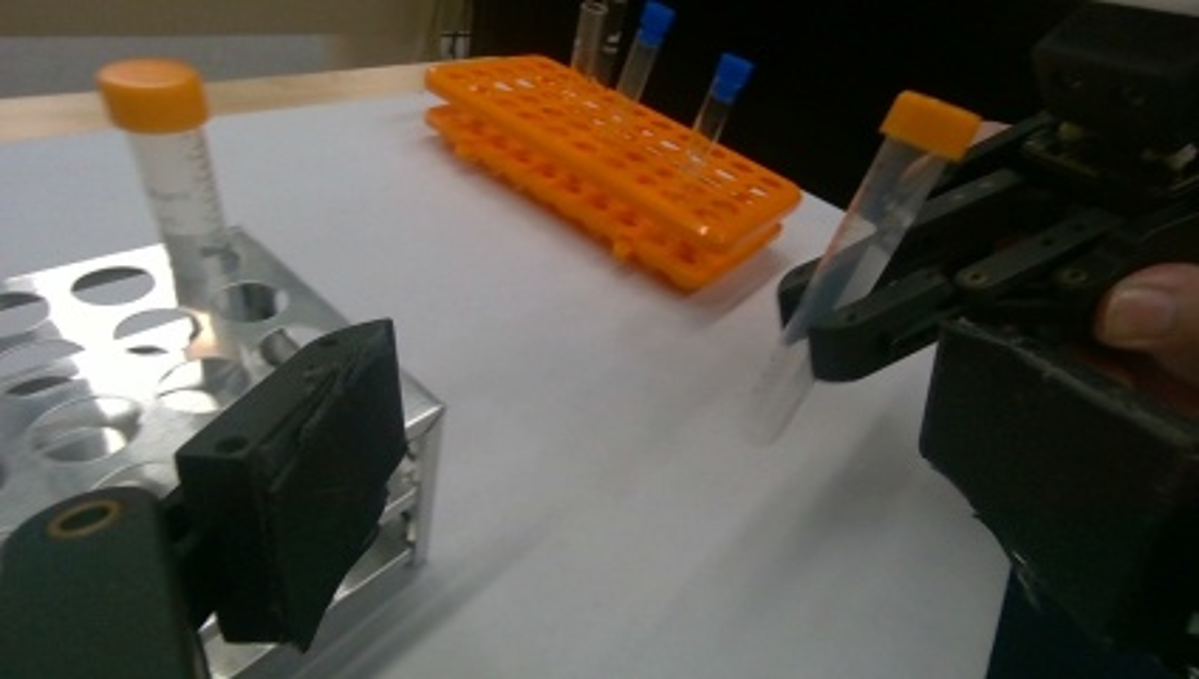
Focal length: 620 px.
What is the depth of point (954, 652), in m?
0.225
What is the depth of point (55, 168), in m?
0.313
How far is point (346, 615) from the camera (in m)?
0.183
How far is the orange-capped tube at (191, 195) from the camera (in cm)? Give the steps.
True span: about 5.5 cm
Edges: (141, 61), (220, 270)
Span in pixels = sqrt((220 - 141)^2 + (270 - 61)^2) = 223 px
Distance from the camera = focal length * true span / span in pixels = 620 * 5.5 / 223 = 15.3 cm
